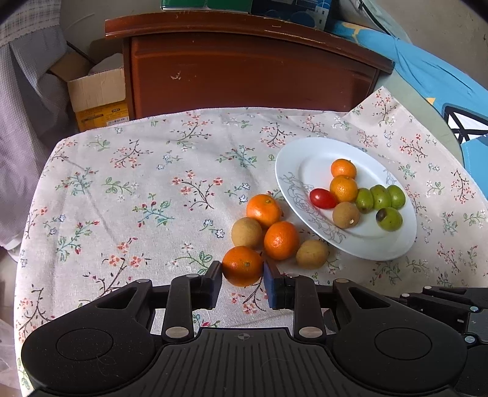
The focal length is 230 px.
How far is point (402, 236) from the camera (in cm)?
22.2
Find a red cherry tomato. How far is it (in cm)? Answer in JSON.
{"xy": [322, 199], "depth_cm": 22.6}
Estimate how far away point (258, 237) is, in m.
0.19
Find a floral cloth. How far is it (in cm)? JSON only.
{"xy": [148, 197], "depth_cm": 21.9}
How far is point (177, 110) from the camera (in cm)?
31.1
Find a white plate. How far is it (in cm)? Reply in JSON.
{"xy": [302, 168], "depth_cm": 27.4}
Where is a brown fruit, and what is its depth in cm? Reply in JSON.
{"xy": [346, 215], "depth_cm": 21.0}
